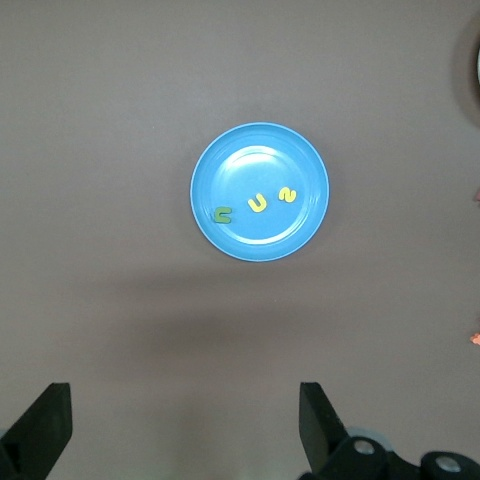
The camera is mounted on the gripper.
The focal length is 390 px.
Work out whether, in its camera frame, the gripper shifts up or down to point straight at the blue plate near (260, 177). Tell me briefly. Up, as the camera sees it.
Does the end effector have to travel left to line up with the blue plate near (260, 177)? No.
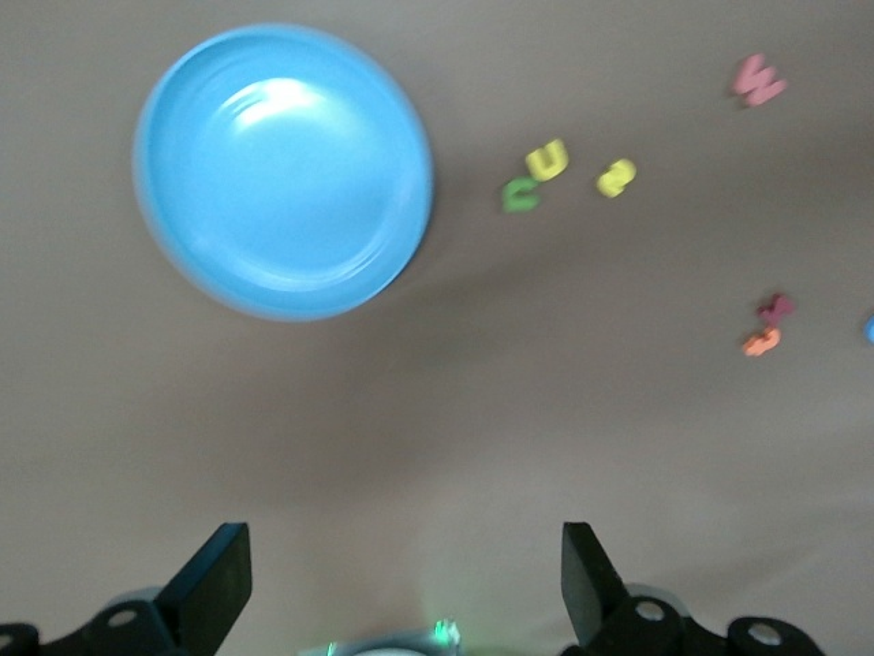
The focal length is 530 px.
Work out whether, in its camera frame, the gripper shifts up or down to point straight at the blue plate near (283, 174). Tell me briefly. Up, as the camera sees it.
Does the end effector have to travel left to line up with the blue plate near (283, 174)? Yes.
